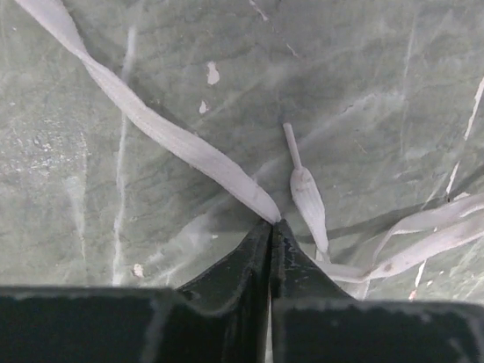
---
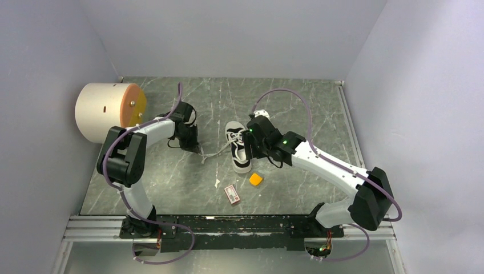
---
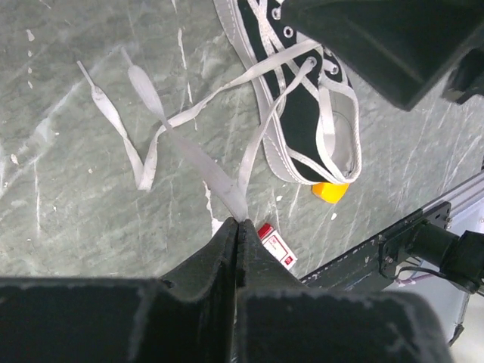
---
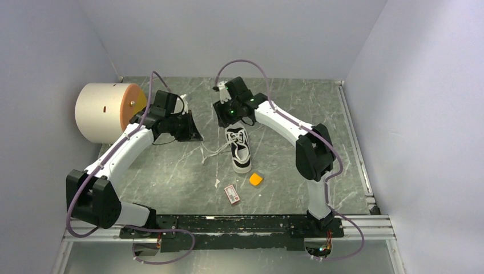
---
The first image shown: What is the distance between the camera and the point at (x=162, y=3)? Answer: Approximately 4.0 in.
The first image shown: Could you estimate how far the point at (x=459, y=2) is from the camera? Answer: 4.4 in from the camera.
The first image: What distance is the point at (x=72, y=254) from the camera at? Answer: I'd say 5.6 in.
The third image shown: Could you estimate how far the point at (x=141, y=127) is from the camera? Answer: Roughly 10.5 in from the viewpoint.
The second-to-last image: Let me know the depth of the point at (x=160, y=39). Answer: The depth is 10.0 in.
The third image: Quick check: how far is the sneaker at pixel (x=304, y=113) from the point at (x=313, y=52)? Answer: 1.9 in
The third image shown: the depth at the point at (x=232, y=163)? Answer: About 12.8 in.
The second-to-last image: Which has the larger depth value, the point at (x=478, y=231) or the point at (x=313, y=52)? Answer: The point at (x=478, y=231) lies farther out.
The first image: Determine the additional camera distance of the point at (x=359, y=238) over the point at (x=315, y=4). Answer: 2.4 in, approximately.
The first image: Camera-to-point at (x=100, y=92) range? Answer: The camera is 4.4 in from the point at (x=100, y=92).
